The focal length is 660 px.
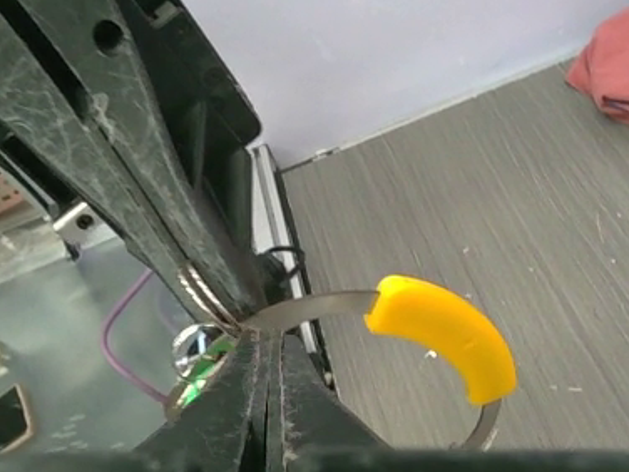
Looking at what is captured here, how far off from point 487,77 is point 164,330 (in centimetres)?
52.6

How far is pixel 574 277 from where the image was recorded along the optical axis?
2.058ft

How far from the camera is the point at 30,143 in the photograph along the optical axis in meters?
0.16

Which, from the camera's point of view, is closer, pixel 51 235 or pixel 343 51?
pixel 343 51

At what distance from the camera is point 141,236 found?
160 millimetres

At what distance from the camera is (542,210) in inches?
27.01

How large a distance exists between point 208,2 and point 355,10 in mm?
171

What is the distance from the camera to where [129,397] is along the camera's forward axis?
0.70 metres

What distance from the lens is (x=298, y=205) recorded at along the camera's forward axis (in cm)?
80.6

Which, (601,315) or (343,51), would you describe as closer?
(601,315)

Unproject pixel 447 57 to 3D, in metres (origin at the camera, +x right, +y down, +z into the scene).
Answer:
(0.167, -0.224, 0.851)

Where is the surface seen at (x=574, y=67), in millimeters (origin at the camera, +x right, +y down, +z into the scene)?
(299, -193, 783)

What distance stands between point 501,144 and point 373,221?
0.17m

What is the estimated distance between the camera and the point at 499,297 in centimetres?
63.9

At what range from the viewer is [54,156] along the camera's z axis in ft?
0.54

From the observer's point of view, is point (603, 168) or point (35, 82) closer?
point (35, 82)

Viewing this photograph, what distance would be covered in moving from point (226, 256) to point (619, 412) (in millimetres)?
484

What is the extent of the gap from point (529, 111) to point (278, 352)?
0.72 metres

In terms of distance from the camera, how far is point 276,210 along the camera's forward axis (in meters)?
0.79

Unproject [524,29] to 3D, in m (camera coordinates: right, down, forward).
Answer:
(0.260, -0.256, 0.843)

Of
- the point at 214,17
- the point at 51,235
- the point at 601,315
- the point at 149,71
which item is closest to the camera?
the point at 149,71

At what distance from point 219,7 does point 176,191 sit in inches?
25.25

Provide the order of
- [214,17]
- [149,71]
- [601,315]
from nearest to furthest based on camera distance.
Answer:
[149,71], [601,315], [214,17]
